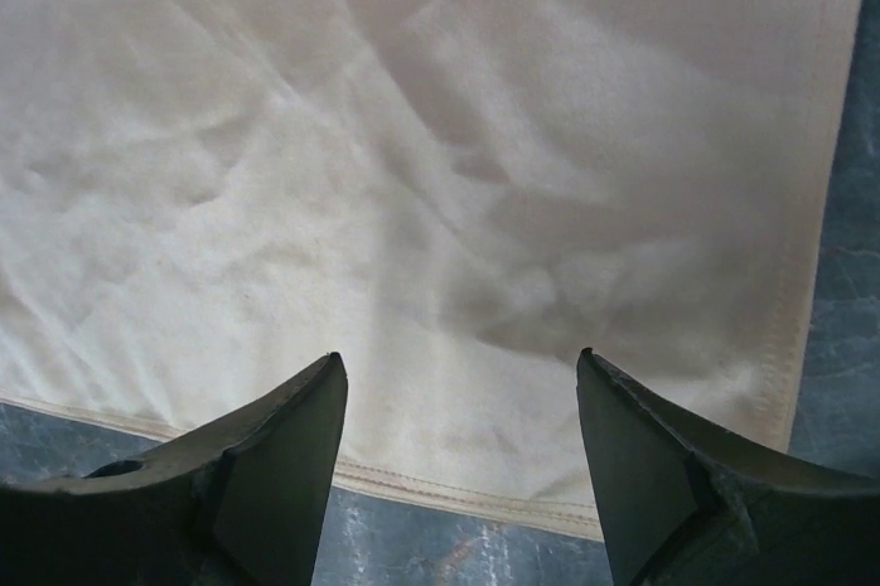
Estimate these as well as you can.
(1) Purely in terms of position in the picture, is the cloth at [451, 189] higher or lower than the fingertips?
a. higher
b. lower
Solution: a
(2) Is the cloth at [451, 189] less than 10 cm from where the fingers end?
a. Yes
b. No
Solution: a
